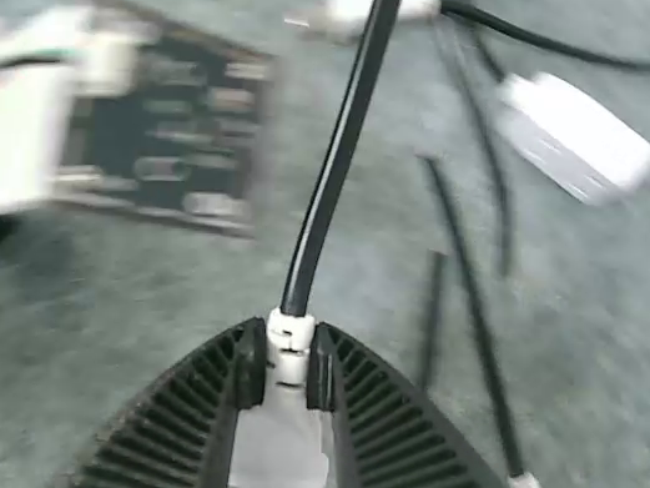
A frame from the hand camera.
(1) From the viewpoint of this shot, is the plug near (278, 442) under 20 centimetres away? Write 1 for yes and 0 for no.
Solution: 1
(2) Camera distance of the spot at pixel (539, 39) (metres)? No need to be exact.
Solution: I'd say 0.25 metres.
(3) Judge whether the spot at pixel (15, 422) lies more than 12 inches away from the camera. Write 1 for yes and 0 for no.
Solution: 0
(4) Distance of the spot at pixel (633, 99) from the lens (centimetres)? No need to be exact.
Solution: Around 25 centimetres.
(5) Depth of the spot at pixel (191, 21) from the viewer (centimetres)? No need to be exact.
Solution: Maybe 24 centimetres.
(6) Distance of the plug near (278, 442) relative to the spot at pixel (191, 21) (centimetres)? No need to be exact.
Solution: Approximately 18 centimetres.
